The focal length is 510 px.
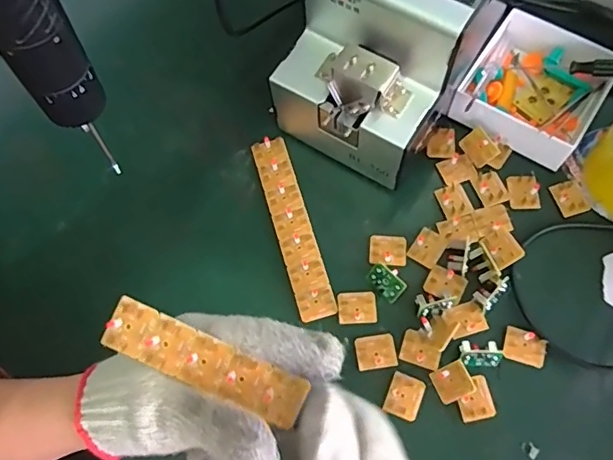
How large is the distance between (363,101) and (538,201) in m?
0.178

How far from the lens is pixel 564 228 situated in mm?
429

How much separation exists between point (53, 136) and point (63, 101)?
0.251m

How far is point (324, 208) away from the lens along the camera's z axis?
44.2 centimetres

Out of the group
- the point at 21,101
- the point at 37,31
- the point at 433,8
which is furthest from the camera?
the point at 21,101

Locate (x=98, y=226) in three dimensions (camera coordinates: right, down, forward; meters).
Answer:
(-0.185, -0.003, 0.455)

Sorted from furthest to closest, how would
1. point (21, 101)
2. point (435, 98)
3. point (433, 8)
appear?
point (21, 101) > point (435, 98) > point (433, 8)

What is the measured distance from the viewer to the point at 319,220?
0.437 m

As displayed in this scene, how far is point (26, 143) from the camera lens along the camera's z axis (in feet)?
1.595

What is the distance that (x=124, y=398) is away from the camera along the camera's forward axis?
29.4cm

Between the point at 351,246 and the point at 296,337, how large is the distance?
0.152m

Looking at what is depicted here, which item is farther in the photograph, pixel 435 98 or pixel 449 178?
pixel 449 178

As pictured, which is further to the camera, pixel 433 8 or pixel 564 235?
pixel 564 235

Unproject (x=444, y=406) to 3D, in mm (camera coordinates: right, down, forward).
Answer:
(102, 130, 378)

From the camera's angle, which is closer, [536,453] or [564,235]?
[536,453]

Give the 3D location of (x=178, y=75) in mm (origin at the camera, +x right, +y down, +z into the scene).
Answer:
(-130, -157, 518)

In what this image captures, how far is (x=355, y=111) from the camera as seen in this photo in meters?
0.387

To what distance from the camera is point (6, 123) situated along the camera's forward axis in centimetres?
50.1

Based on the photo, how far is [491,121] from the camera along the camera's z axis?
1.459 feet

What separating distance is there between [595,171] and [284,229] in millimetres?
261

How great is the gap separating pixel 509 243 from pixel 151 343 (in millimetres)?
287

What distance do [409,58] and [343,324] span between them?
0.210 meters

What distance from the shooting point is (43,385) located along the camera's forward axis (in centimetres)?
33.2
